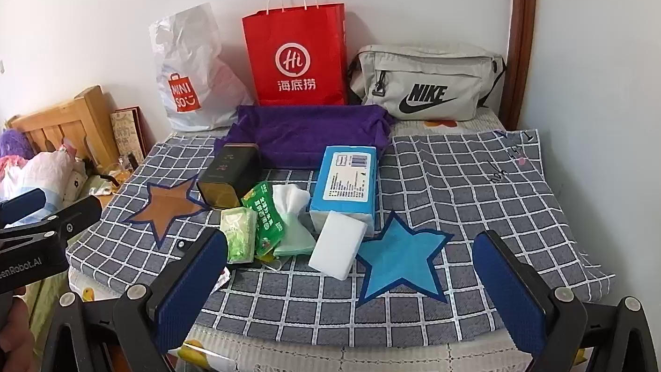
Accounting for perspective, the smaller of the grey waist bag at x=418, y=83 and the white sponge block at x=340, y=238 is the white sponge block.
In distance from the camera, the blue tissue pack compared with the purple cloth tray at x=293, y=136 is closer.
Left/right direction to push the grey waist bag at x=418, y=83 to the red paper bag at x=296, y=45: left.
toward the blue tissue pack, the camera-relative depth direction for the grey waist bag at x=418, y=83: closer
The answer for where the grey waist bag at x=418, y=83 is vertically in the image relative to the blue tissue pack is up.
